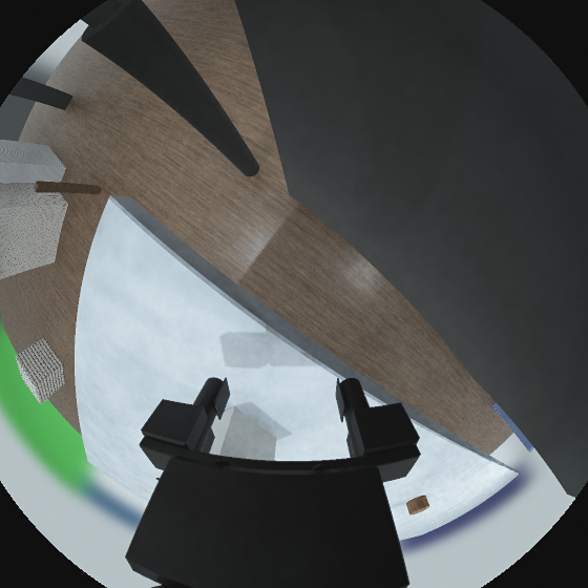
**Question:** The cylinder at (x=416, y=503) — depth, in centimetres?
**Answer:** 23.0 cm

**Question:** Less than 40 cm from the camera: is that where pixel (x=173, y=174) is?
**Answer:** no

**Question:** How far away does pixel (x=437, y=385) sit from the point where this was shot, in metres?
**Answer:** 1.292 m

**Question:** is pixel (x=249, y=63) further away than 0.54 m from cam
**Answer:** yes

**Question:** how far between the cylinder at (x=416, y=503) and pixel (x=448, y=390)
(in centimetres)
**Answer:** 152.3 cm

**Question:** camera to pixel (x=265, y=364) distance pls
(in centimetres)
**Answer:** 14.2 cm

